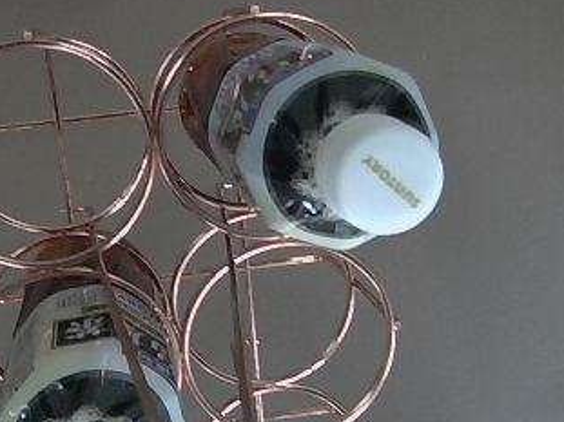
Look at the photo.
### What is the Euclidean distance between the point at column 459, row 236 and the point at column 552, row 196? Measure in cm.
about 6.6 cm

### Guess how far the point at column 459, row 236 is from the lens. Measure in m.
about 0.582 m

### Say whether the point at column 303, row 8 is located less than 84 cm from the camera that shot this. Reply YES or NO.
YES

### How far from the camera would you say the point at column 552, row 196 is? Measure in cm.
about 58.3 cm

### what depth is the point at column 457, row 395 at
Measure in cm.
about 61.4 cm

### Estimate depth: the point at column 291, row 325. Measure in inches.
about 23.0 in

